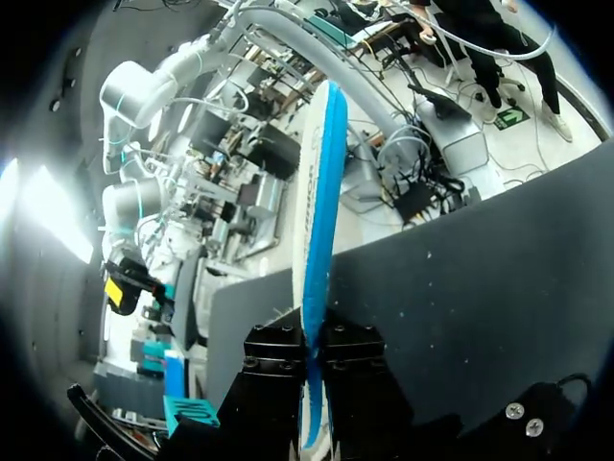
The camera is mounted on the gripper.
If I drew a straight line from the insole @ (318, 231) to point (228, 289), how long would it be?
0.549 metres

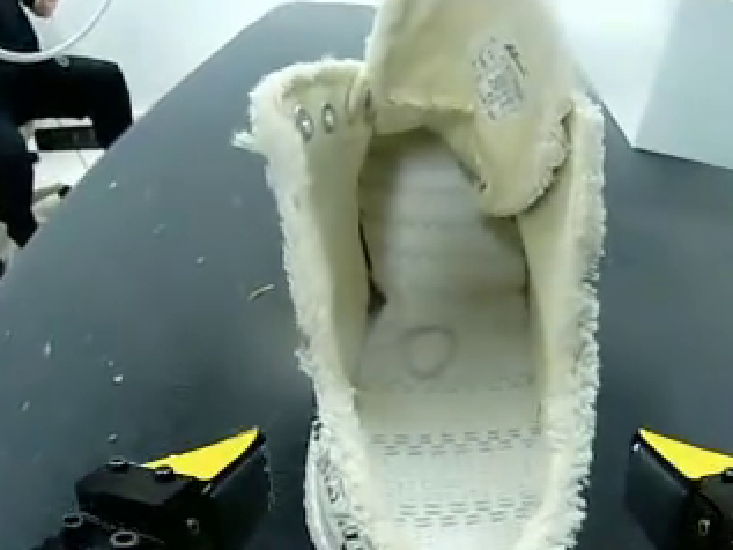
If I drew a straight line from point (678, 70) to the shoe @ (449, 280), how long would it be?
0.255 metres

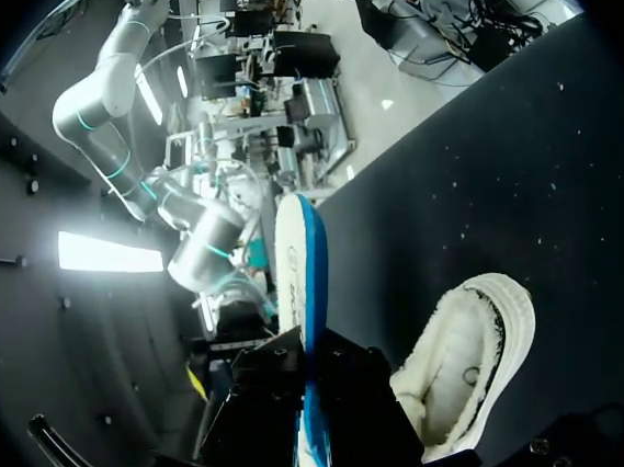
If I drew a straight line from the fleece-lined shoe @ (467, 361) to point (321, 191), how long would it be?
1.366 metres

